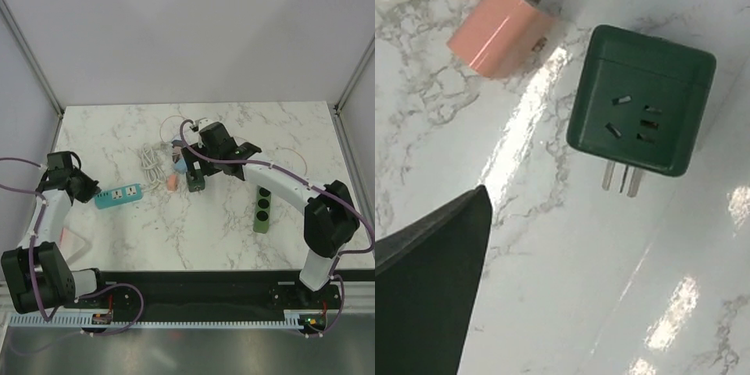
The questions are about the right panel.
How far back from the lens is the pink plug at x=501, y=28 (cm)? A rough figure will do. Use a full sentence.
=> The camera sees the pink plug at x=501, y=28 at a depth of 24 cm.
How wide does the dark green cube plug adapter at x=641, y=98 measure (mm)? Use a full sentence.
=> The dark green cube plug adapter at x=641, y=98 has a width of 55 mm.
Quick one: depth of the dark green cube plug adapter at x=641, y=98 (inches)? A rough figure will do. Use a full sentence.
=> The dark green cube plug adapter at x=641, y=98 is at a depth of 9 in.
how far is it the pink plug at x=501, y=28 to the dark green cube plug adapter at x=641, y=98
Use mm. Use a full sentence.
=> Measured point to point, the pink plug at x=501, y=28 and the dark green cube plug adapter at x=641, y=98 are 77 mm apart.
